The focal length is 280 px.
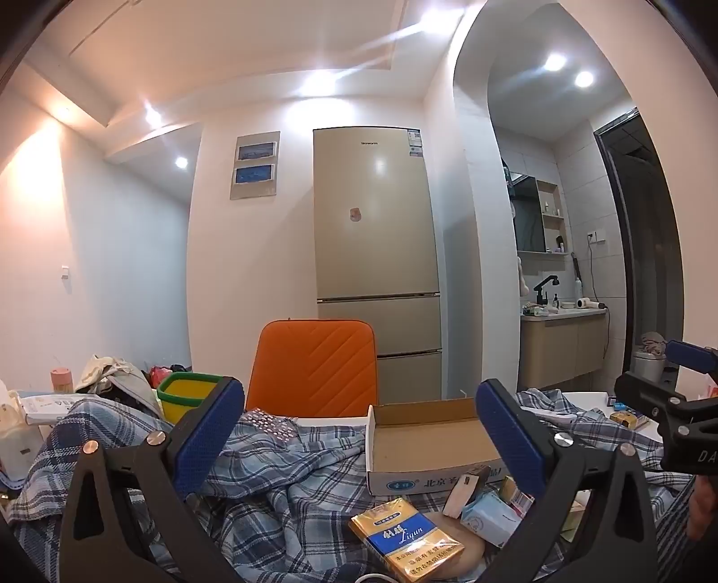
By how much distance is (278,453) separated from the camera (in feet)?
1.076

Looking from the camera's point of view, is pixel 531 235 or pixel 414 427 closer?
pixel 414 427

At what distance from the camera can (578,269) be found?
5.540 ft

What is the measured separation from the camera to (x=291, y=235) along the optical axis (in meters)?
1.621

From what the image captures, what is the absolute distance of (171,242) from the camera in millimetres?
2920

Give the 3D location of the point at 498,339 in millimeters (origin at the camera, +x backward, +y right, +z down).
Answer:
(-1246, 707, 199)

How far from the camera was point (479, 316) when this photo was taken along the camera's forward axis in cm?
128.0

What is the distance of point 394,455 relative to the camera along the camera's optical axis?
0.342 m

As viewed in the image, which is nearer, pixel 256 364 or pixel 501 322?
pixel 256 364

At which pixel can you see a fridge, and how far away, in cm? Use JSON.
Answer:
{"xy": [377, 251], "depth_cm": 113.4}

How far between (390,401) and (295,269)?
946mm

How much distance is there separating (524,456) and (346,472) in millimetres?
319

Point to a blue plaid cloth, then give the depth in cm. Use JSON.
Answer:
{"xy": [278, 485], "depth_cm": 24.6}

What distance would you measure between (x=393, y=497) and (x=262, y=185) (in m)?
1.785

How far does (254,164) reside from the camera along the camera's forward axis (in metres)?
1.599

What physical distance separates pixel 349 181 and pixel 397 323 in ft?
2.116

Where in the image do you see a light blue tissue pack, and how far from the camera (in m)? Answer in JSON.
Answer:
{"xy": [489, 515], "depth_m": 0.159}

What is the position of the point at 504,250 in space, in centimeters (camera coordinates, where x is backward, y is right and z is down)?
(-125.3, 75.1, -24.8)

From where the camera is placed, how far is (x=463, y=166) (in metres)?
1.292

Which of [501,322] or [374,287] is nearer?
[374,287]
